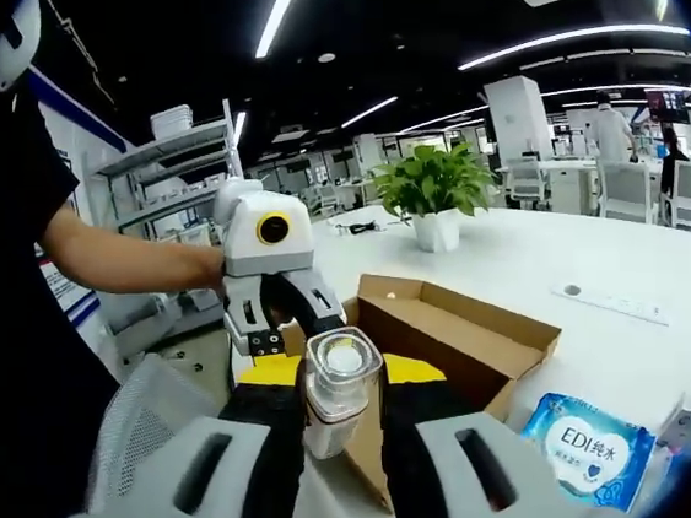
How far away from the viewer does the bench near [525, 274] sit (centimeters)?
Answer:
I'd estimate 49.1cm.
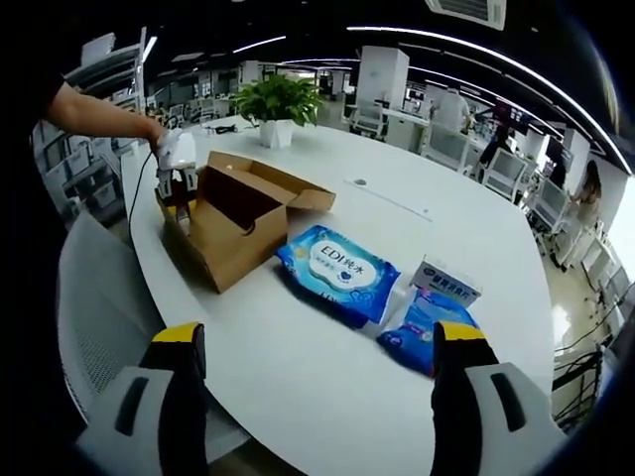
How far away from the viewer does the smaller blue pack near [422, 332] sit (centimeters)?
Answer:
I'd estimate 21.7cm.
